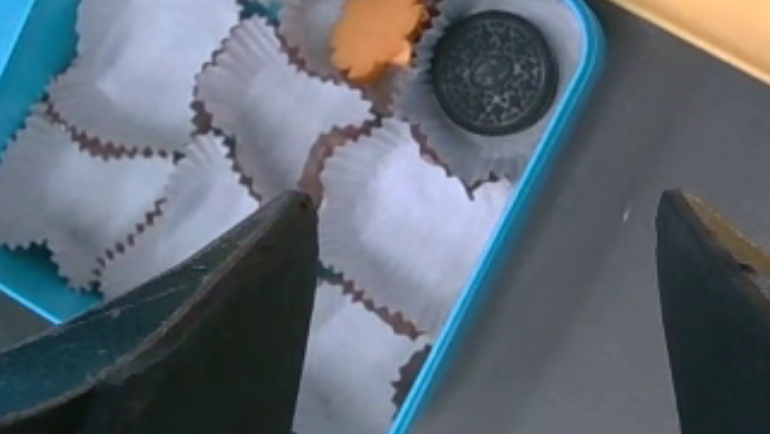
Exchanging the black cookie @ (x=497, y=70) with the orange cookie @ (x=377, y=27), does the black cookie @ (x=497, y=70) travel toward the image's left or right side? Left
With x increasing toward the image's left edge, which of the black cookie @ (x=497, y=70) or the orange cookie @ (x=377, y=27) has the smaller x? The black cookie
